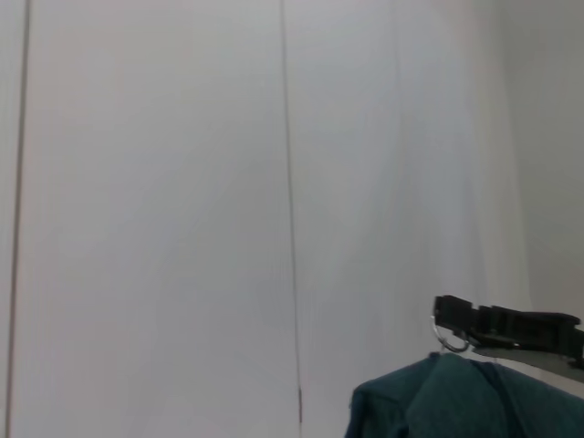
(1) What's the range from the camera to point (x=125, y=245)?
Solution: Estimated at 53.9 cm.
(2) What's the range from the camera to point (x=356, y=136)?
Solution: Estimated at 92.3 cm.
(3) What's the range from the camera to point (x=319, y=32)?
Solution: Estimated at 87.6 cm.
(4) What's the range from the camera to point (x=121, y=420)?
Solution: Estimated at 51.2 cm.
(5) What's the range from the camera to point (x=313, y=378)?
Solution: Estimated at 74.5 cm.
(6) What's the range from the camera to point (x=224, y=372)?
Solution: Estimated at 61.9 cm.
